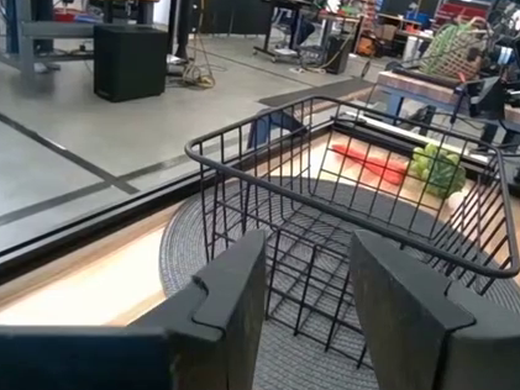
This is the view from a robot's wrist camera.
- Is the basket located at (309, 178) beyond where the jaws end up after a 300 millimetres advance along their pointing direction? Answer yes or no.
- Yes
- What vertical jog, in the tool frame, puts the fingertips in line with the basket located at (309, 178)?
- Down by 132 millimetres
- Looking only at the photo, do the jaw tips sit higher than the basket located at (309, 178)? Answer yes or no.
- No
